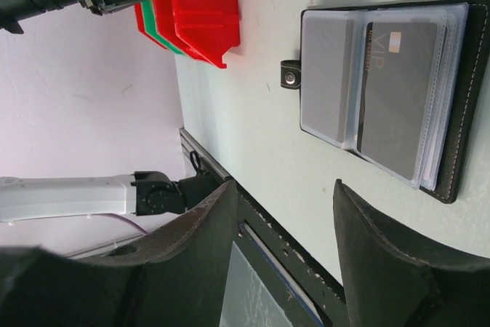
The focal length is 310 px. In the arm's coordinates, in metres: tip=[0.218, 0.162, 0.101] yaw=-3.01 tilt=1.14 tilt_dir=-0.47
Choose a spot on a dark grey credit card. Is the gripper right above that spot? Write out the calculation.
Dark grey credit card: pixel (399, 49)
Going straight down, the gripper lands at: (402, 158)
Gap right in the image ≈ -0.011 m
Gap up in the image ≈ 0.061 m
Image right, in the arm's axes = (cos(yaw), sin(yaw)) = (cos(-3.01), sin(-3.01)) = (-0.991, -0.131)
Image up, in the arm's axes = (-sin(yaw), cos(yaw)) = (0.131, -0.991)
Move = gap right * image right + gap up * image up = -0.011 * (-0.991, -0.131) + 0.061 * (0.131, -0.991) = (0.019, -0.059) m
New position = tip + move = (0.218, 0.162) + (0.019, -0.059) = (0.237, 0.103) m
Length of the move = sqrt(0.019^2 + (-0.059)^2) = 0.062 m
Lined up (within 0.02 m)? 0.062 >= 0.02, so no
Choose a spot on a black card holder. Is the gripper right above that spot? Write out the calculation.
Black card holder: pixel (483, 15)
Going straight down, the gripper lands at: (402, 158)
Gap right in the image ≈ 0.029 m
Gap up in the image ≈ 0.077 m
Image right, in the arm's axes = (cos(yaw), sin(yaw)) = (cos(-3.01), sin(-3.01)) = (-0.991, -0.131)
Image up, in the arm's axes = (-sin(yaw), cos(yaw)) = (0.131, -0.991)
Move = gap right * image right + gap up * image up = 0.029 * (-0.991, -0.131) + 0.077 * (0.131, -0.991) = (-0.019, -0.080) m
New position = tip + move = (0.218, 0.162) + (-0.019, -0.080) = (0.199, 0.082) m
Length of the move = sqrt((-0.019)^2 + (-0.080)^2) = 0.082 m
Lined up (within 0.02 m)? 0.082 >= 0.02, so no
